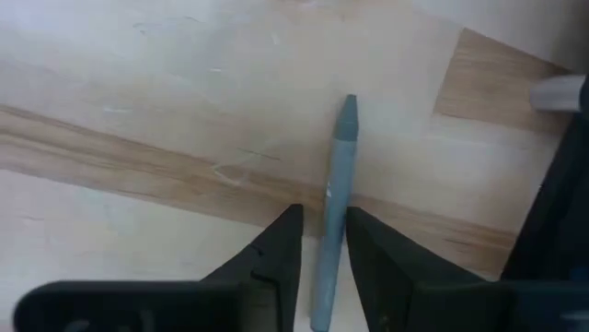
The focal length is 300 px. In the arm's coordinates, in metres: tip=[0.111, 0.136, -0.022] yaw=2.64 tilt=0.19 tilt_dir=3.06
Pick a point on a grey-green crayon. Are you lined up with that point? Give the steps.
Grey-green crayon: pixel (336, 193)
Spot straight below the gripper: (325, 220)
Gap right in the picture: about 0.001 m
Gap up in the picture: about 0.013 m
Picture right, in the arm's axes = (cos(yaw), sin(yaw)) = (cos(2.64), sin(2.64)) = (-0.877, 0.481)
Picture up, in the arm's axes = (-sin(yaw), cos(yaw)) = (-0.481, -0.877)
Move = gap right * picture right + gap up * picture up = 0.001 * (-0.877, 0.481) + 0.013 * (-0.481, -0.877) = (-0.007, -0.011) m
Goal = tip + move = (0.111, 0.136) + (-0.007, -0.011) = (0.104, 0.125) m
Distance to move = sqrt((-0.007)^2 + (-0.011)^2) = 0.013 m
Lined up (within 0.02 m)? 0.013 < 0.02, so yes
